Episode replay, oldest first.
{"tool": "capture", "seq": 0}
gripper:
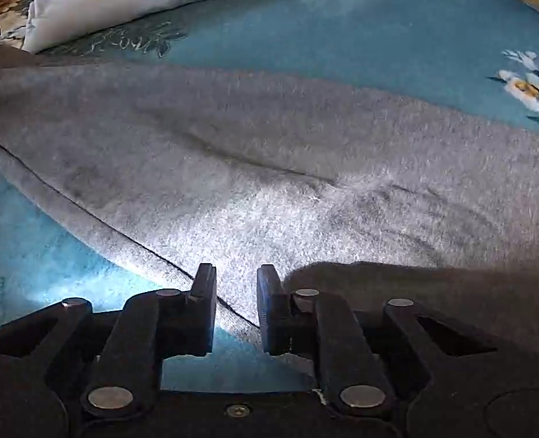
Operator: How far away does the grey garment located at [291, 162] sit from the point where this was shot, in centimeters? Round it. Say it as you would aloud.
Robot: twenty-five centimetres
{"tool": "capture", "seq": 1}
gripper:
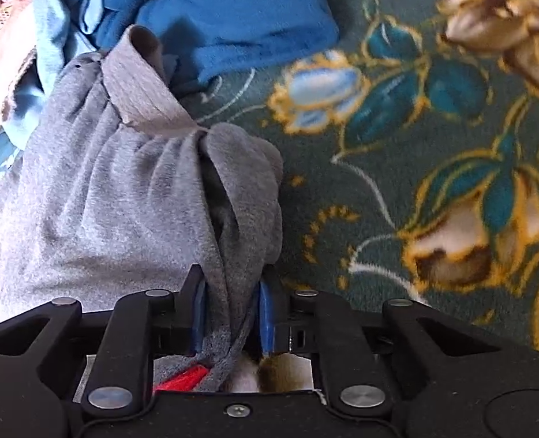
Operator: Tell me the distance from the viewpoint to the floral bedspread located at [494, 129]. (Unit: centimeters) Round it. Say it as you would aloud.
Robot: eighteen centimetres
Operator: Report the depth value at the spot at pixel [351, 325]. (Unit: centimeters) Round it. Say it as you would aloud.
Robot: eight centimetres
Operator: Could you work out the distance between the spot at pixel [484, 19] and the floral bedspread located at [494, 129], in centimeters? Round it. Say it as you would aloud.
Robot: ten centimetres
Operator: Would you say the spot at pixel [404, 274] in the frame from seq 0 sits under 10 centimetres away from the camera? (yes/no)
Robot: no
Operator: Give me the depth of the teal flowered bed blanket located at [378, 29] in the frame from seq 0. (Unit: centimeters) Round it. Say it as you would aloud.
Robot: thirty-five centimetres
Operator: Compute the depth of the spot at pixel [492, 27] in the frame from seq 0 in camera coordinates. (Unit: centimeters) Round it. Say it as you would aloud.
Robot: thirty-four centimetres
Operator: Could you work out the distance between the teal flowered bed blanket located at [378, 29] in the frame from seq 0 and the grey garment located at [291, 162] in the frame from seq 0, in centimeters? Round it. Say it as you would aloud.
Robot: twenty centimetres
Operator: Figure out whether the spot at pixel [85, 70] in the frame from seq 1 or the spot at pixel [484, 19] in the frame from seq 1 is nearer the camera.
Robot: the spot at pixel [484, 19] in the frame from seq 1
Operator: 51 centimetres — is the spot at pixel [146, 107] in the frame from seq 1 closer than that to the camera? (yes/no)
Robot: yes
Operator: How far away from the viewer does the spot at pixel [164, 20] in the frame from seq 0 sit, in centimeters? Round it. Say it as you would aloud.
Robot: forty-one centimetres
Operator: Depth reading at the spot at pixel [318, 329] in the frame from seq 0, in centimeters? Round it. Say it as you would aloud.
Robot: eight centimetres
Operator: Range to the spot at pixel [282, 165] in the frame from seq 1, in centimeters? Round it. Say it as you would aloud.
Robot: twenty-four centimetres
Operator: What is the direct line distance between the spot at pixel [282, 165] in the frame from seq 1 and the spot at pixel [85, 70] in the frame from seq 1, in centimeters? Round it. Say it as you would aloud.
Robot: twenty centimetres
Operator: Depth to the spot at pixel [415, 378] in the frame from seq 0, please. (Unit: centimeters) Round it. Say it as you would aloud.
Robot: seven centimetres
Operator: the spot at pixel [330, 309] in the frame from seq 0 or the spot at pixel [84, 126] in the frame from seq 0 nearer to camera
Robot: the spot at pixel [330, 309] in the frame from seq 0
